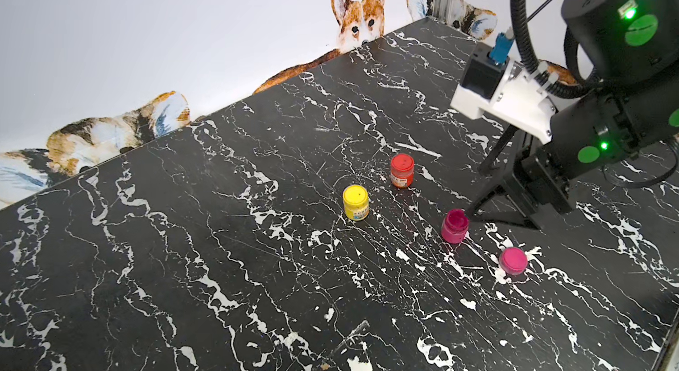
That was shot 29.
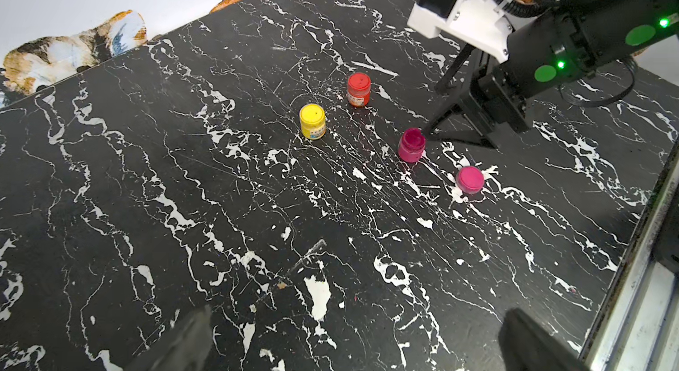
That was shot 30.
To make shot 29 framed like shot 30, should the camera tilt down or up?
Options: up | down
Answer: down
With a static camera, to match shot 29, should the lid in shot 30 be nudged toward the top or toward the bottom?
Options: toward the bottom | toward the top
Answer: toward the bottom
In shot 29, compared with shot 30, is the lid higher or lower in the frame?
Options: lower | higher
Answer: lower
